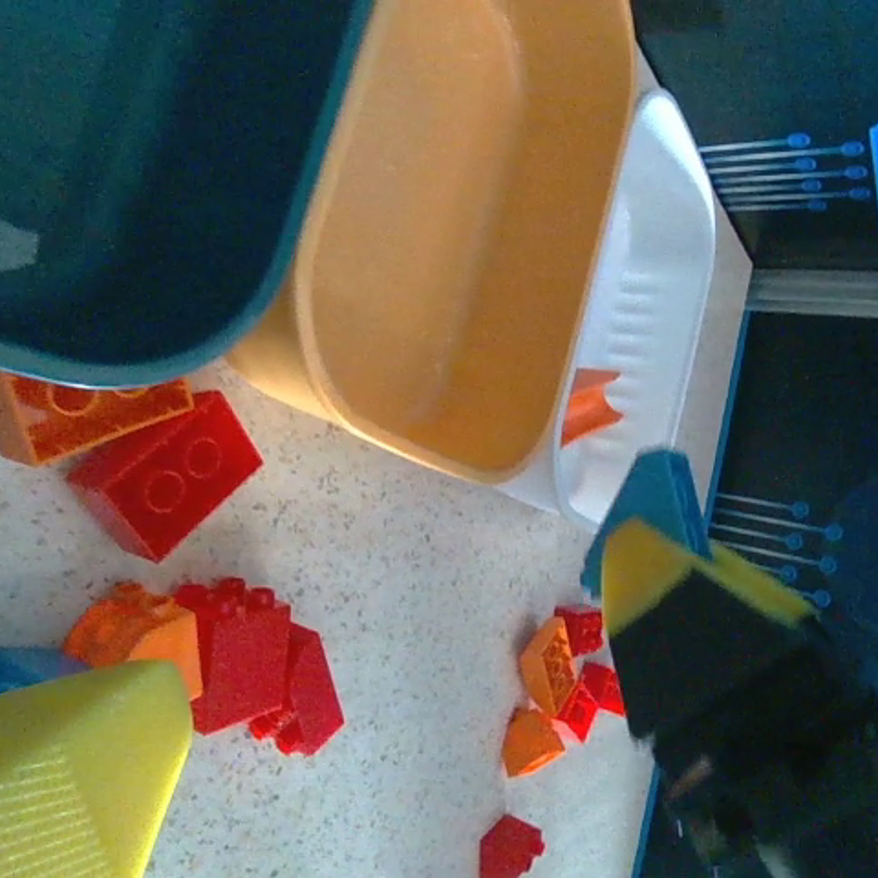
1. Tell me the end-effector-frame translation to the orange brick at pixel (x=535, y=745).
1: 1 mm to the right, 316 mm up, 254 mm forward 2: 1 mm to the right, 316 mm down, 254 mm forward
2
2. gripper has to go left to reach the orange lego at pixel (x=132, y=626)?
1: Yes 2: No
1
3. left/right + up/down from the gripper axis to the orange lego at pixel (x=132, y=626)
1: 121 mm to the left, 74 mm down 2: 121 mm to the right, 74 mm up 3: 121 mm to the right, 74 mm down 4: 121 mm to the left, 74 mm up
1
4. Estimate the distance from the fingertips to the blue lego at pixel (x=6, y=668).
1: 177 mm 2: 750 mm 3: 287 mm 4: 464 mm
1
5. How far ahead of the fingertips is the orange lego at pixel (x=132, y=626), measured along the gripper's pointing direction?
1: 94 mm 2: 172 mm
1
